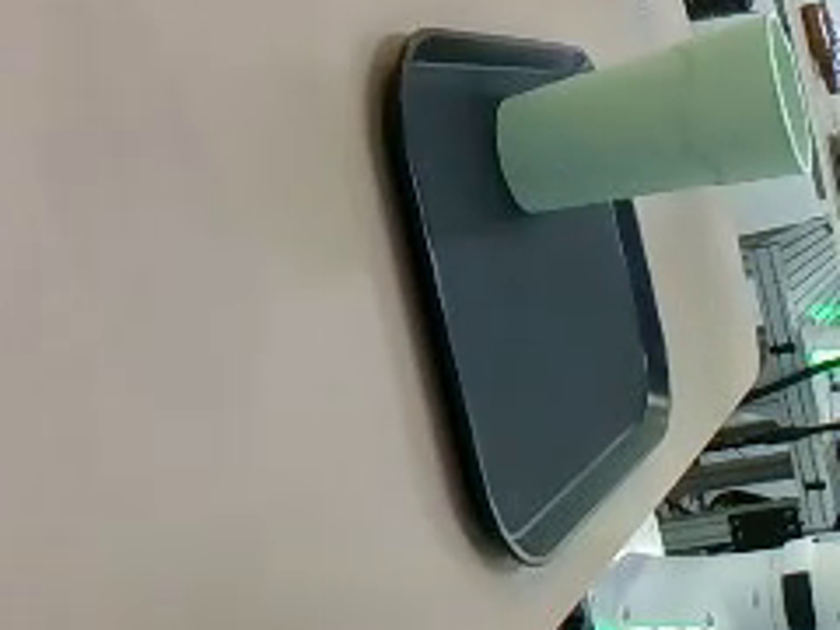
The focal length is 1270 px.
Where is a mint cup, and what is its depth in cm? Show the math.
Location: (691, 117)
Opposite edges: (640, 58), (662, 189)
Span in pixels = √((662 − 640)² + (189 − 58)²) = 133 px
Physical span ≈ 6.8 cm
Depth = focal length × physical span ÷ span in pixels = 1270 × 6.8 ÷ 133 = 64.9 cm
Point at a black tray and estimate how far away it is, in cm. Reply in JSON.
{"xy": [540, 313], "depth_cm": 69.4}
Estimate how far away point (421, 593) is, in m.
0.512
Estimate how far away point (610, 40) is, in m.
1.002
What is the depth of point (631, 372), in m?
0.829
